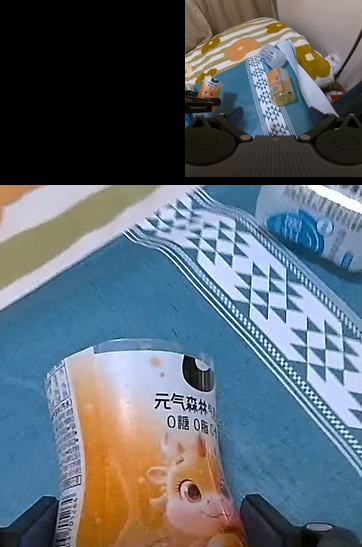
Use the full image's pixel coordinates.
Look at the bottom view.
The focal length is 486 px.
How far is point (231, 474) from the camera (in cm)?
23.1
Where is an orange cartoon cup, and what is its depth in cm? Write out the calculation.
Location: (142, 485)
Endpoints: (61, 494), (227, 488)
Size in pixels = √((227 − 61)² + (494 − 488)²) = 166 px
Real size ≈ 4.6 cm
Depth = focal length × real size / size in pixels = 486 × 4.6 / 166 = 13.5 cm
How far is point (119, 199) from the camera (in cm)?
56.0
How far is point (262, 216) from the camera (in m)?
0.276
